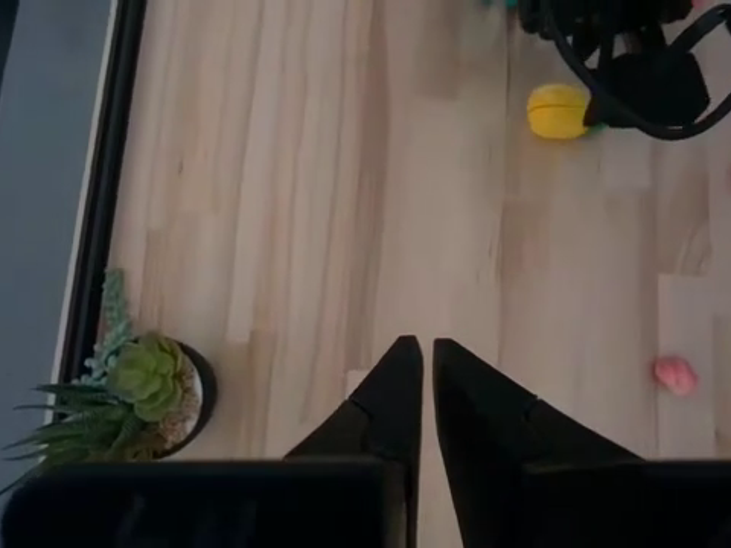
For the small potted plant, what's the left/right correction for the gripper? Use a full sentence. The arm's lateral step to align the jaws with the small potted plant is 21.0cm to the left.
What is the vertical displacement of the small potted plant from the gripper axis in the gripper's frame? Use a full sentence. To bring the jaws onto the small potted plant vertically in the wrist view, the gripper should travel 17.6cm down.
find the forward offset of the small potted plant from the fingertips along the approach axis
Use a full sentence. Projected onto the approach axis, the distance from the fingertips to the small potted plant comes to 23.4cm.
